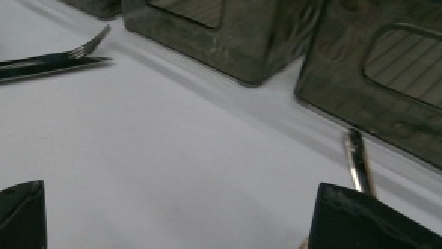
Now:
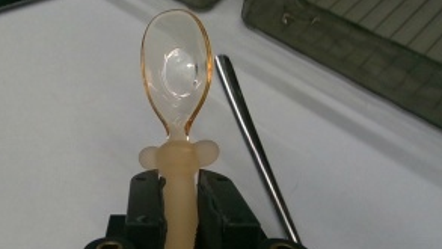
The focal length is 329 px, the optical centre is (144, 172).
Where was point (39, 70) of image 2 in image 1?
[89, 129]
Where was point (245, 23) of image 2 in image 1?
[297, 99]
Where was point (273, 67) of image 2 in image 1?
[332, 141]
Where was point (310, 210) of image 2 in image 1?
out of view
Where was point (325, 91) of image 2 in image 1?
[391, 168]
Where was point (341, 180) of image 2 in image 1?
out of view
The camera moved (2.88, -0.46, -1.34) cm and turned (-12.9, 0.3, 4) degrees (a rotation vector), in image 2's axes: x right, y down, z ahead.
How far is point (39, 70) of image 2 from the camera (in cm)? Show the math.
Same point in image 1: (89, 129)
Lens distortion: small
Without the rotation = (89, 129) rotated by (12.9, -0.3, -4) degrees = (78, 54)
Disparity in x = 78 - 39 = 39 px
Pixels from centre = 78 - 144 = -66 px
Depth = (focal length · move right - pixels from centre · move ahead) / disparity = (329 · 2.88 - (-66) · (-1.34)) / 39 = (947.52 - 88.44) / 39 = 859.08 / 39 = 22.0 cm
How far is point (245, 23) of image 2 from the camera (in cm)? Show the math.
Same point in image 1: (297, 99)
Lens distortion: small
Without the rotation = (297, 99) rotated by (12.9, -0.3, -4) degrees = (299, 4)
Disparity in x = 299 - 245 = 54 px
Pixels from centre = 299 - 144 = 155 px
Depth = (focal length · move right - pixels from centre · move ahead) / disparity = (329 · 2.88 - 155 · (-1.34)) / 54 = (947.52 - (-207.7)) / 54 = 1155.22 / 54 = 21.4 cm
